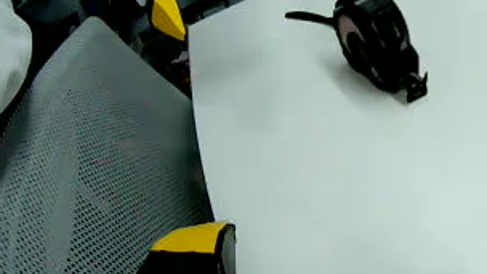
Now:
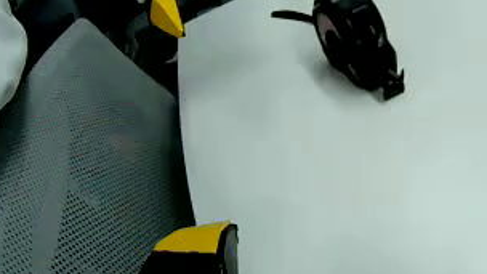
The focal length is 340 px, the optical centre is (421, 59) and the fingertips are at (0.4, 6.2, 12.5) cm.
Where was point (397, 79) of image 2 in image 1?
[420, 82]
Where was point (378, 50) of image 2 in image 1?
[401, 53]
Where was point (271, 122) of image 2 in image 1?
[283, 123]
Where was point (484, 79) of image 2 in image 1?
out of view
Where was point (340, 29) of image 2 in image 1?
[364, 32]
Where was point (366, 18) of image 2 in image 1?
[389, 20]
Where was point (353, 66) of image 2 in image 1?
[375, 68]
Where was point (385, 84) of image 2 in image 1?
[408, 86]
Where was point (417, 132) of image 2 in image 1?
[434, 134]
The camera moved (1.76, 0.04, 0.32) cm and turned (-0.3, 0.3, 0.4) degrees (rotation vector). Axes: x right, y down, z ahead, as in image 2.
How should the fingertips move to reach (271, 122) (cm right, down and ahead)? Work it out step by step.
Same point in image 1: (283, 123)
Lens distortion: too large to triangulate
Estimated depth ≈ 28.9 cm
Right of the camera ≈ -13.9 cm
Down from the camera ≈ 5.8 cm
Offset = (right, down, depth) − fingertips = (-13.9, 5.8, 28.9) − (0.4, 6.2, 12.5) = (-14.3, -0.4, 16.4) cm
Would closing now pinch that exact spot? no
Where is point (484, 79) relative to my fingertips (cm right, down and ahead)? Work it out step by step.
Same point in image 1: out of view, so can't triangulate
Estimated depth ≈ 30.7 cm
Right of the camera = (x − centre x) × depth / focal length = (484 − 421) × 30.7 / 340 = 5.7 cm
Down from the camera = (y − centre y) × depth / focal length = (79 − 59) × 30.7 / 340 = 1.8 cm
Offset = (right, down, depth) − fingertips = (5.7, 1.8, 30.7) − (0.4, 6.2, 12.5) = (5.3, -4.4, 18.2) cm
Would closing now pinch that exact spot? no
